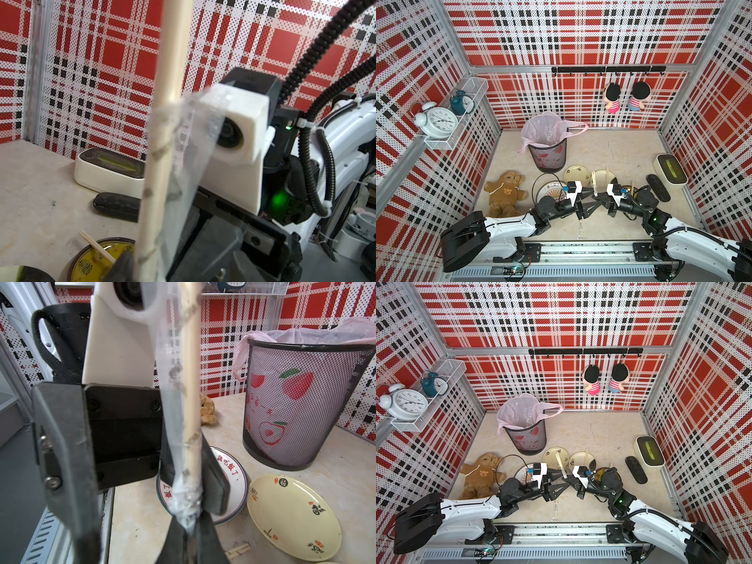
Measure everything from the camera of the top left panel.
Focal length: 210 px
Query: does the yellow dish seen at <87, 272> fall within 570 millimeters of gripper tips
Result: yes
